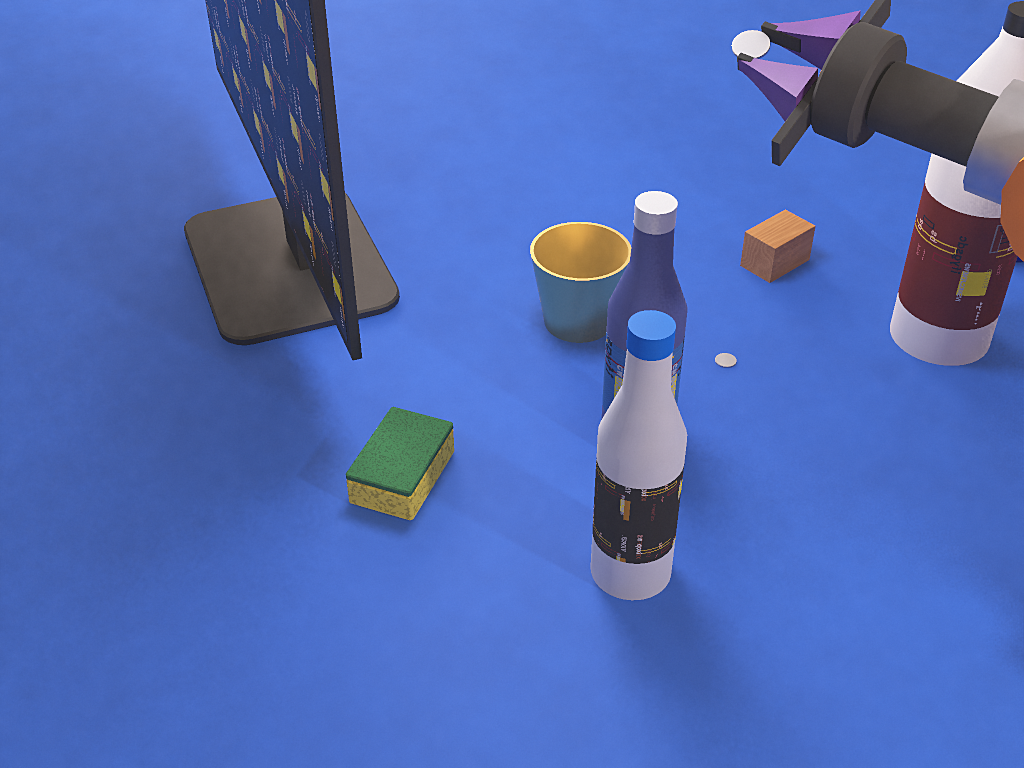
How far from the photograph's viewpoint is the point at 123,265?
1.246 meters

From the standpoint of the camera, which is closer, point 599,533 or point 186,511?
point 599,533

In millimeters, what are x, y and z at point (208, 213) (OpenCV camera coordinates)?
(-307, -173, 1297)

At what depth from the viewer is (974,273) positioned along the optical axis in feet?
3.483

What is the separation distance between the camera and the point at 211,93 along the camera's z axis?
150.7 cm

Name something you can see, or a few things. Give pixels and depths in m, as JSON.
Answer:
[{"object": "sponge", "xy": [400, 463], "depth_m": 0.990}]

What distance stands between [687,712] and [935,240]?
1.509 ft

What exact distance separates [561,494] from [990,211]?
16.16 inches

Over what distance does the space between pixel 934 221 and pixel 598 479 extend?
39.4 centimetres

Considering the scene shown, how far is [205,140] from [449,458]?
0.588m

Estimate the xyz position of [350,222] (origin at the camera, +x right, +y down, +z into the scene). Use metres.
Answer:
(-0.162, -0.162, 1.283)

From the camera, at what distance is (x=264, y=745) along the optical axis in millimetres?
839

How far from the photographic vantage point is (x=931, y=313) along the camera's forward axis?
1.100 m

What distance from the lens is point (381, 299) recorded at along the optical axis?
1187mm

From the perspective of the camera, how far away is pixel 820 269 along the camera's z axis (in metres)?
1.237

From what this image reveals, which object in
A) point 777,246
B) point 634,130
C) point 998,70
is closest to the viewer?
point 998,70

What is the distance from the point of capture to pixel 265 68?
1.054 meters

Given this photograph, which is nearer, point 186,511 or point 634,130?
point 186,511
